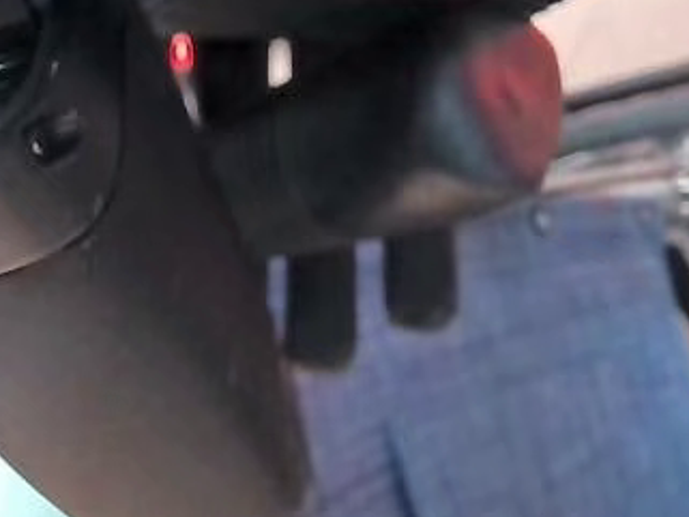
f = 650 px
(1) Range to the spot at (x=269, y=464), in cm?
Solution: I'd say 9.0 cm.
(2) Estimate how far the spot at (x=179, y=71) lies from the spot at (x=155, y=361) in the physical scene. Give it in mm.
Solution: They're about 64 mm apart.
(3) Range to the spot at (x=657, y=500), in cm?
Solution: It's about 36.2 cm away.
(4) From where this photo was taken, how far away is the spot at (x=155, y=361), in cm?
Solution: Depth: 7.0 cm.
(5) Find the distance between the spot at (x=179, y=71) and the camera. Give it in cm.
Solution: That's 11.3 cm.
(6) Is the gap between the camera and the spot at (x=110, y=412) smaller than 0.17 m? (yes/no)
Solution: yes
